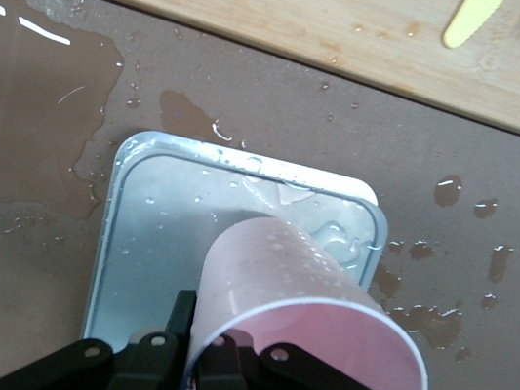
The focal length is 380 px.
Do you think the spill seen at column 447, row 192 or the cutting board seen at column 365, row 14 is closer to the camera? Format: JSON

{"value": "cutting board"}

Quick check: width of the spill seen at column 447, row 192 (millimetres)? Format: JSON

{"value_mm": 19}

how far between the spill seen at column 447, row 192 and the cutting board seen at column 365, row 14
(Unit: millimetres) Format: JSON

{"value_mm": 124}

